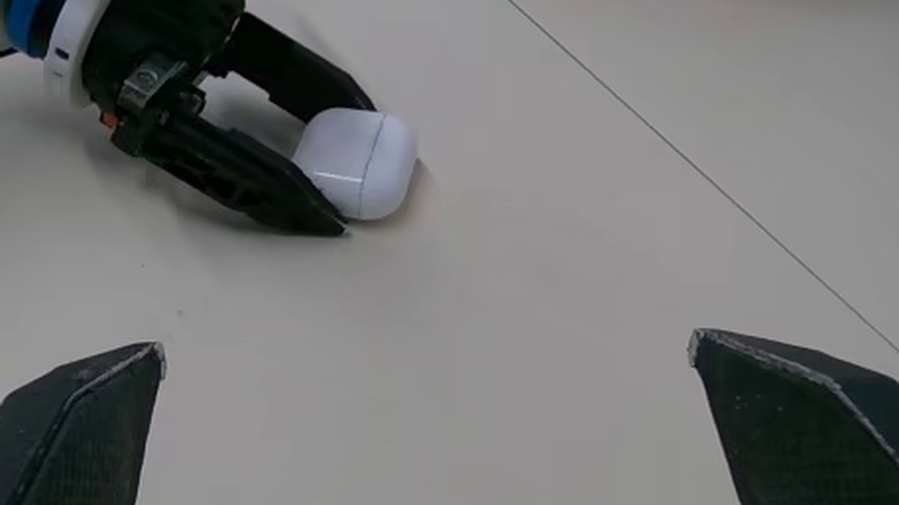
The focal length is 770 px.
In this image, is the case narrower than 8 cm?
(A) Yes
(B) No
A
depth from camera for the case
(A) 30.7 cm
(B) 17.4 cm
A
